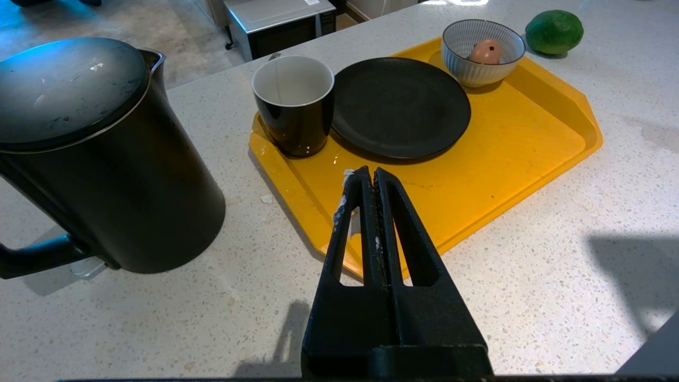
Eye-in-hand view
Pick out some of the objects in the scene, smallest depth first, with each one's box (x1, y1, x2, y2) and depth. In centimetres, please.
black electric kettle: [0, 38, 225, 279], 22.7 cm
black mug: [252, 54, 334, 158], 43.3 cm
yellow tray: [249, 38, 603, 277], 48.3 cm
black plate: [333, 57, 471, 159], 49.4 cm
brown egg: [469, 39, 501, 64], 50.8 cm
striped white bowl: [441, 19, 526, 88], 53.3 cm
green avocado: [525, 10, 584, 55], 55.4 cm
silver metal appliance: [224, 0, 336, 61], 167.8 cm

